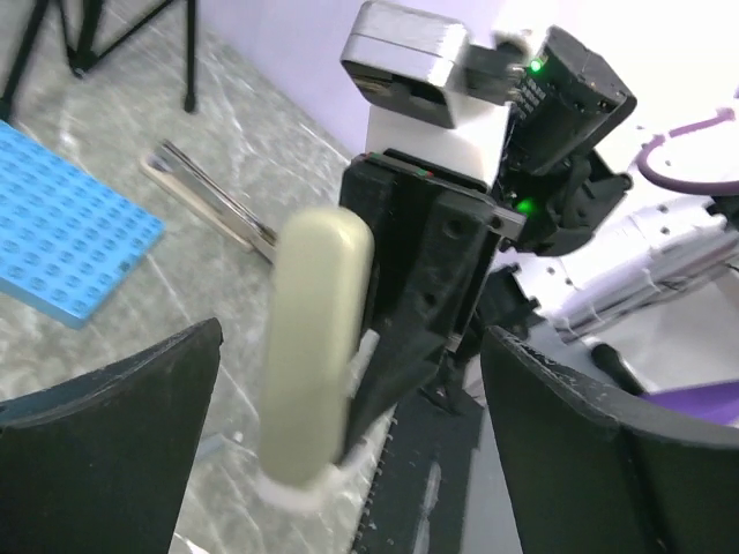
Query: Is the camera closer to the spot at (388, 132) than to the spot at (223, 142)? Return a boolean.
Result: true
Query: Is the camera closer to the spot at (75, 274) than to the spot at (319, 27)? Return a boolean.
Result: true
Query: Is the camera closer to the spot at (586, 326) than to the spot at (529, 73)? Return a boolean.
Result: false
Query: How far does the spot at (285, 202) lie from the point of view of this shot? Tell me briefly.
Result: Roughly 58.4 centimeters.
